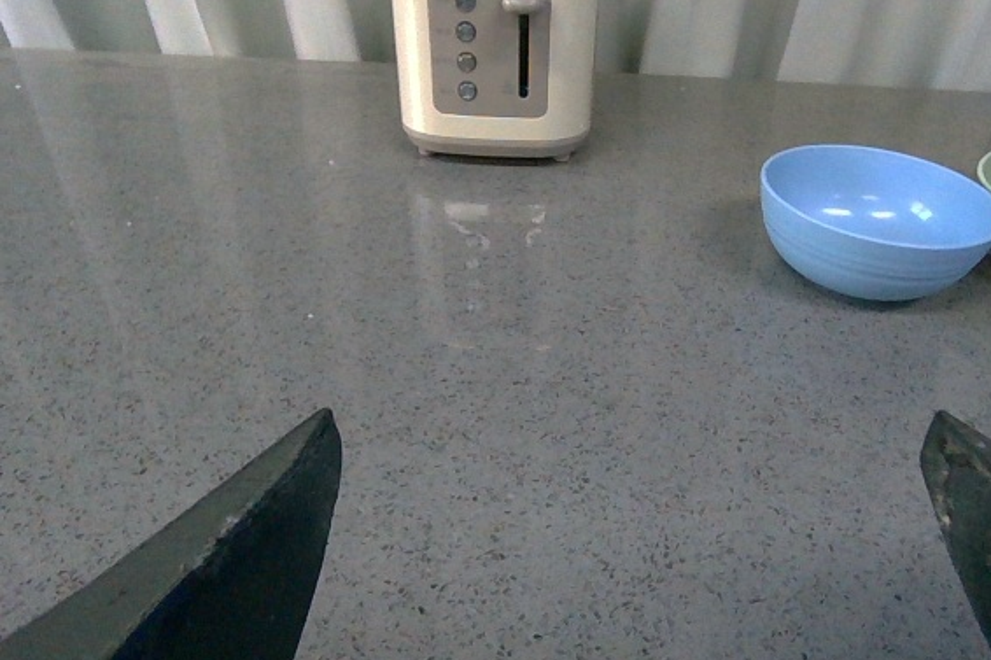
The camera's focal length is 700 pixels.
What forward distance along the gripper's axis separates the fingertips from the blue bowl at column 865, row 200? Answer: ~0.346 meters
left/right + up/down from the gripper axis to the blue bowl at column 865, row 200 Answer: right by 0.192 meters and down by 0.108 meters
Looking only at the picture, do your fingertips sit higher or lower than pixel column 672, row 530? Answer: higher
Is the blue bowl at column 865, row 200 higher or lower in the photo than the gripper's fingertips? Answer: higher
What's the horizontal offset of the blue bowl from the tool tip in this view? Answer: right by 0.192 meters
